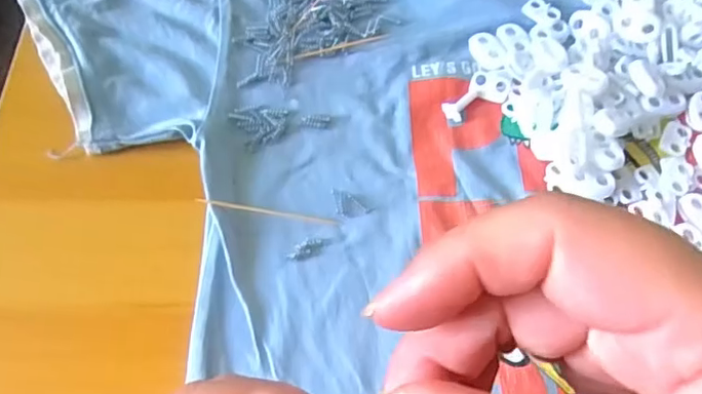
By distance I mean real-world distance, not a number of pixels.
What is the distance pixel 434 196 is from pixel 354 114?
0.056 meters

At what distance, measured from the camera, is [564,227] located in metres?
0.104

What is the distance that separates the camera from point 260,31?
0.989 ft

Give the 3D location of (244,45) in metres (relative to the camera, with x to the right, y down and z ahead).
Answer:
(-0.054, -0.077, 0.297)

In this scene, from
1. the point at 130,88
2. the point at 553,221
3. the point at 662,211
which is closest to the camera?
the point at 553,221

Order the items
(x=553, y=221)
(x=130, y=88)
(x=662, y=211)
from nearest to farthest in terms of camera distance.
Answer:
(x=553, y=221) → (x=662, y=211) → (x=130, y=88)

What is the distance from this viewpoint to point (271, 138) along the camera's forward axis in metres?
0.274

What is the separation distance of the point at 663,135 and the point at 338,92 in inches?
6.16

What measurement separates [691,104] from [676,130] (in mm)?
16

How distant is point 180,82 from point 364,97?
0.294ft

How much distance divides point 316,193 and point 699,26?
0.202 m

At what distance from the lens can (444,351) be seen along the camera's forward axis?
0.126 metres

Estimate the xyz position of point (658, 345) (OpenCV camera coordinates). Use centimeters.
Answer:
(5.2, 2.5, 9.9)

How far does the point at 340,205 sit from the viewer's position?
0.854ft

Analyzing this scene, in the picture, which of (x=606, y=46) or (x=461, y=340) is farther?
(x=606, y=46)

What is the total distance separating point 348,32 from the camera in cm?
30.1

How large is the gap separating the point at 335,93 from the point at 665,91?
6.24 inches

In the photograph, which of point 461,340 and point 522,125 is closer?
point 461,340

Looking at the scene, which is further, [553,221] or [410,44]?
[410,44]

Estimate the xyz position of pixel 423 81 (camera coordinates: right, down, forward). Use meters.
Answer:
(0.035, -0.056, 0.286)

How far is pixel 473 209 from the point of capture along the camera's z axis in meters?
0.262

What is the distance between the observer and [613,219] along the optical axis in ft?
0.340

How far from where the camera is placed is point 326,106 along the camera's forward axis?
284mm
